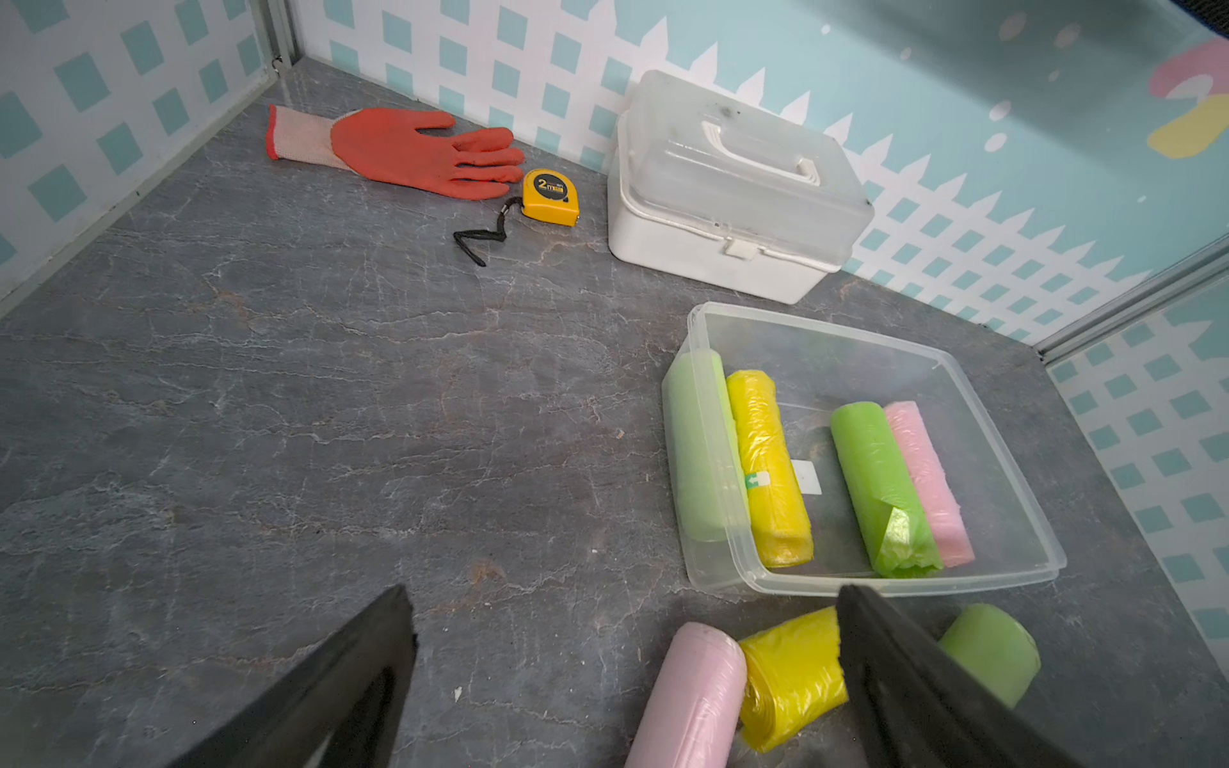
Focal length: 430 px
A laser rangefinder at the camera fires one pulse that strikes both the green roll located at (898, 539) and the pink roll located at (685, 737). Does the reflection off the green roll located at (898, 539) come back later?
yes

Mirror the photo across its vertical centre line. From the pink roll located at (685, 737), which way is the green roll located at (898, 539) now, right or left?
left

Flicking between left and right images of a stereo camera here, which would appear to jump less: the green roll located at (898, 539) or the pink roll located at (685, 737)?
the green roll

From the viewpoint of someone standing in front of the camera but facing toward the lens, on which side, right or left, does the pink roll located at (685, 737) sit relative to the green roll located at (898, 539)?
right

